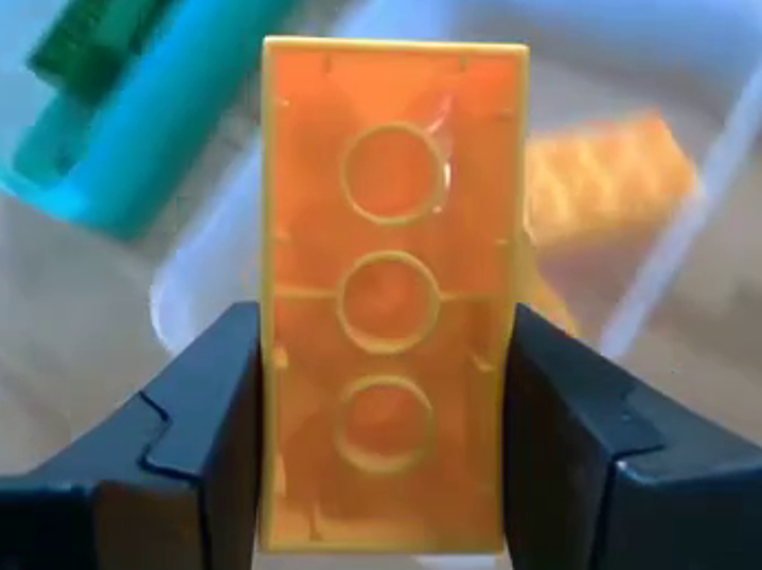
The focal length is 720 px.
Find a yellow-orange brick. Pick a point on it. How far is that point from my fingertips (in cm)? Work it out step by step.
Where the fingertips would meet: pixel (366, 330), depth ≈ 10.9 cm
Yellow-orange brick: pixel (392, 328), depth ≈ 8.6 cm
Forward = object depth - fingertip depth = 8.6 - 10.9 = -2.3 cm
Right of the fingertips ≈ 0.1 cm
Down from the fingertips ≈ -0.4 cm
Total distance = sqrt(forward^2 + right^2 + down^2) = sqrt((-2.3)^2 + 0.1^2 + (-0.4)^2) = 2.3 cm
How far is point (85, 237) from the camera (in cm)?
34.1
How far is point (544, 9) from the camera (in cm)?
29.8
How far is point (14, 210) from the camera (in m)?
0.365
